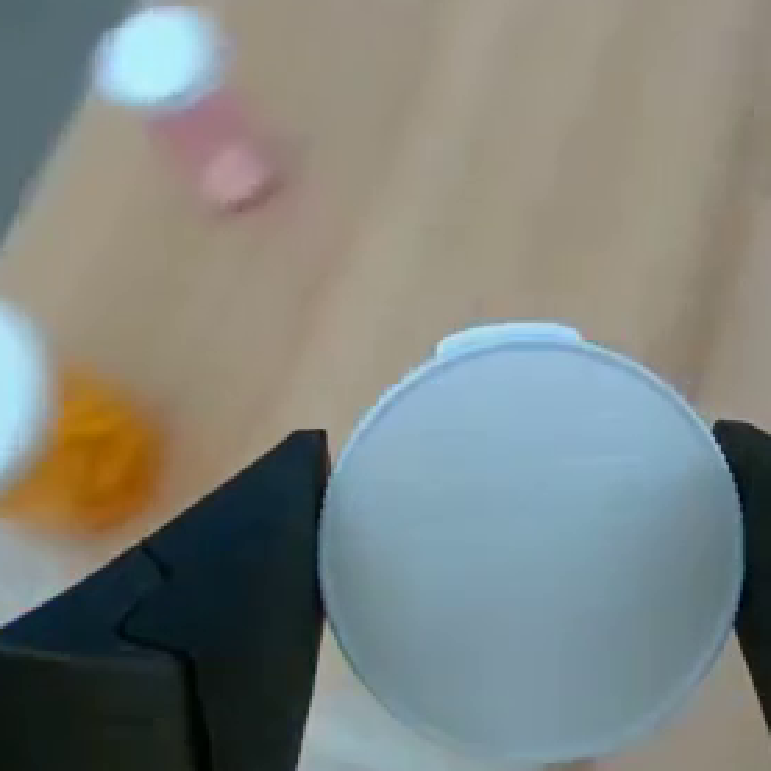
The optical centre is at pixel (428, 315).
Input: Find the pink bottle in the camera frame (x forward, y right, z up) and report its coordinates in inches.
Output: (8.3, -2.5, 2.4)
